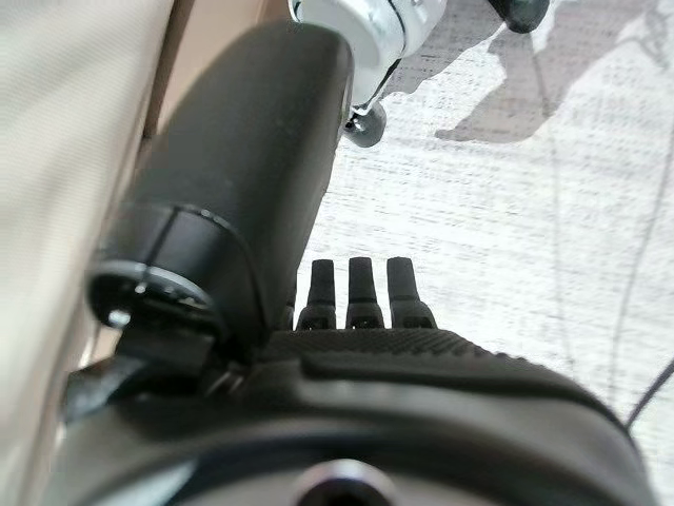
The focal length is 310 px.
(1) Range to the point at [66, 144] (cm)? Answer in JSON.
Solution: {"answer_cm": 33.7}
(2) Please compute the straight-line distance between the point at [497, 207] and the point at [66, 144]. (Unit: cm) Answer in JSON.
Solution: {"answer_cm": 60.0}
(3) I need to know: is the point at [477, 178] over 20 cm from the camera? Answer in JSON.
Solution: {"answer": true}
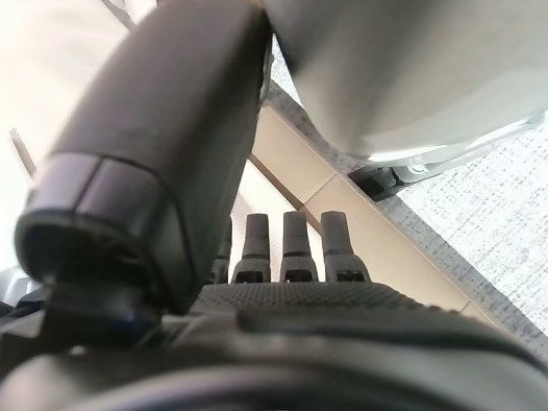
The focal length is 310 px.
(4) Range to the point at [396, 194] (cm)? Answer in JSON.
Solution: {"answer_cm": 62.6}
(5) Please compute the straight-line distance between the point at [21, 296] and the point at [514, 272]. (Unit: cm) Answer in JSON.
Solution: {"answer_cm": 75.7}
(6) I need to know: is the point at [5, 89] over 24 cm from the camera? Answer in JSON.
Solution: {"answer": true}
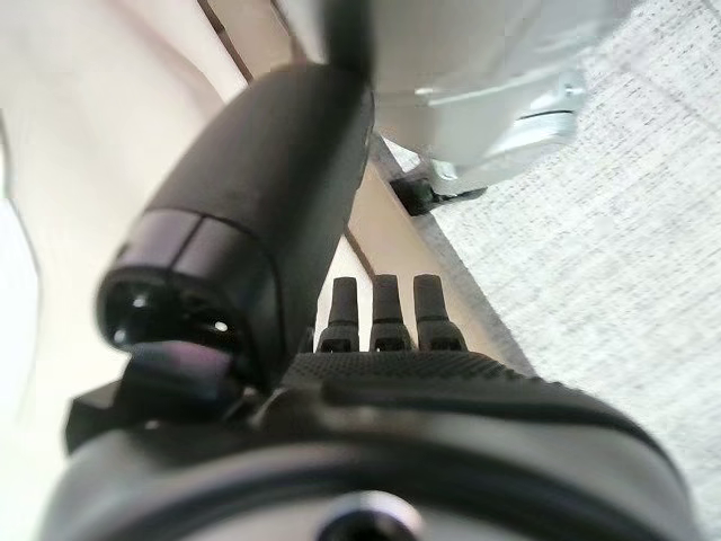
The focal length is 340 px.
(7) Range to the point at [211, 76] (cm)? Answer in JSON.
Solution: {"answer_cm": 40.8}
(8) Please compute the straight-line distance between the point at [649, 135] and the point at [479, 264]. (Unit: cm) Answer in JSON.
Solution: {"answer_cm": 32.2}
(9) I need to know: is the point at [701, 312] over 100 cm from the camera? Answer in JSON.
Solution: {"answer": false}
